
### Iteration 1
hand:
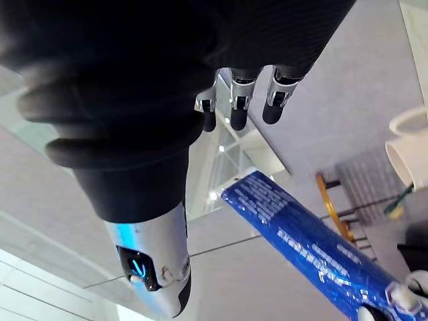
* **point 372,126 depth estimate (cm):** 47.4

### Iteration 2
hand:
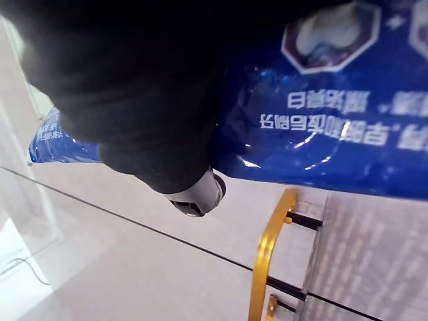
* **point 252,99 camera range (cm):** 6.7
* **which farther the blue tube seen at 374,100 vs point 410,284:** point 410,284
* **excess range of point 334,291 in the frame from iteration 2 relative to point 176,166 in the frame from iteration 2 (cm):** 24.5
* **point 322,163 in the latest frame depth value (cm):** 6.1
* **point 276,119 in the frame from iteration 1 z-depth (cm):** 16.8
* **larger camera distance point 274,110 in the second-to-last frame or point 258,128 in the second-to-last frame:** point 258,128 in the second-to-last frame
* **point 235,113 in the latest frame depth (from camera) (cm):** 7.1
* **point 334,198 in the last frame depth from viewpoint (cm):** 26.6
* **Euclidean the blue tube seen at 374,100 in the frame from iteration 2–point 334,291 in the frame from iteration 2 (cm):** 36.5
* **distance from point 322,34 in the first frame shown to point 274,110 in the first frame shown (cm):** 9.3
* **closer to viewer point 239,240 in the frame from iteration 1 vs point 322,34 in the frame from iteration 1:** point 322,34 in the frame from iteration 1
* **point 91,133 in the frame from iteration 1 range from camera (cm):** 4.8
